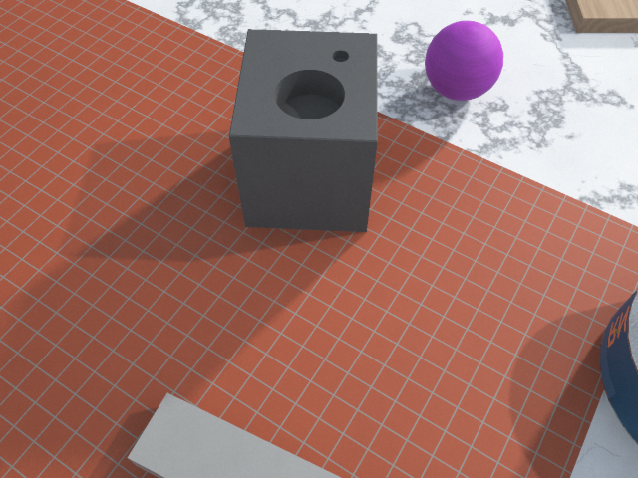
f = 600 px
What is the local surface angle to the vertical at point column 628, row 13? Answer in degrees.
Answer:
88 deg
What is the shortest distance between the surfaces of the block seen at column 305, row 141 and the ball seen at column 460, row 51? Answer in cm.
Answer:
3.9 centimeters
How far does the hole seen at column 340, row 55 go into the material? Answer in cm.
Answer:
0.4 centimeters
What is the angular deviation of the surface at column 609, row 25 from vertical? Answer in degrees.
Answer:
0 deg
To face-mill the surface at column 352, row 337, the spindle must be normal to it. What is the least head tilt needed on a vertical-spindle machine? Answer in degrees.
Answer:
0 deg
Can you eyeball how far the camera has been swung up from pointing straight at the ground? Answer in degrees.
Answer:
33 deg
